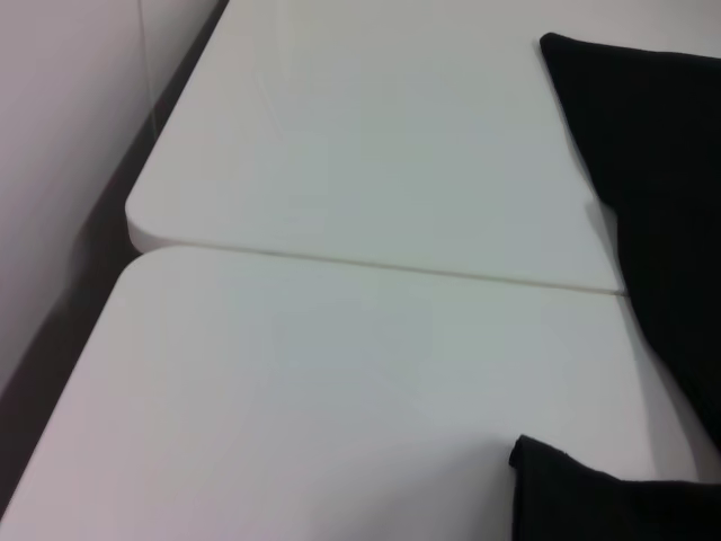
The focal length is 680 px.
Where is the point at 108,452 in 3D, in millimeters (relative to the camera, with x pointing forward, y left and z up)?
(246, 87, -63)

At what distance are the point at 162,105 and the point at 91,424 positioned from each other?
31.2cm

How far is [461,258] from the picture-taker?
0.345 metres

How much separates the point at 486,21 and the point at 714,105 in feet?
0.617

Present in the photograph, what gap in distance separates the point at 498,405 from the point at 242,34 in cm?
35.3

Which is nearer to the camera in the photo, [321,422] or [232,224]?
[321,422]

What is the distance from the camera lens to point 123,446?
0.248m

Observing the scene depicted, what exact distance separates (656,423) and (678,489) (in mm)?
34

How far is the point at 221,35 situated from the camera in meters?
0.503

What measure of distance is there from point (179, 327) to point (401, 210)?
0.139 meters

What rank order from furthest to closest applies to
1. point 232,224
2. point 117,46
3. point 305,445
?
point 117,46 > point 232,224 > point 305,445

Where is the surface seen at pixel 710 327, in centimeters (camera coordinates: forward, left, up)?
(32.4, -16.7, -2.5)

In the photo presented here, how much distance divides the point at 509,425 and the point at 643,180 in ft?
0.693

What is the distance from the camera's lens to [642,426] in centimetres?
27.9

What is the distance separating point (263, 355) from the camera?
0.286 metres

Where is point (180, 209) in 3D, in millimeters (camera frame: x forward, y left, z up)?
(351, 88, 33)

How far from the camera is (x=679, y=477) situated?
0.861 feet

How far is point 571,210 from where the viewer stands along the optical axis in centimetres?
38.5

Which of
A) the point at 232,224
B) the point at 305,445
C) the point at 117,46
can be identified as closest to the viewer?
the point at 305,445

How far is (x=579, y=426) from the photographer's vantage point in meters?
0.276

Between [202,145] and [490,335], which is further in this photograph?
[202,145]

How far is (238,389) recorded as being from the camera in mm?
272

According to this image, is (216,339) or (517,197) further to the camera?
(517,197)
